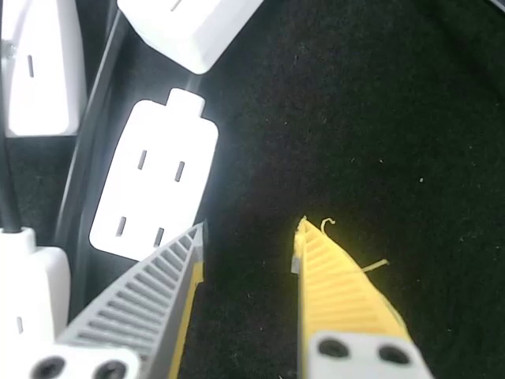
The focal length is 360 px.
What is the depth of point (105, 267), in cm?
12.6
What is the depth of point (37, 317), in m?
0.11
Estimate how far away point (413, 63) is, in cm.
13.5
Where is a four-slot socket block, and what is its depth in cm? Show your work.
Location: (154, 193)
Opposite edges: (132, 258), (184, 90)
Size in pixels = √((184 − 132)² + (258 − 90)²) = 176 px
Real size ≈ 5.5 cm
Depth = focal length × real size ÷ size in pixels = 360 × 5.5 ÷ 176 = 11.2 cm
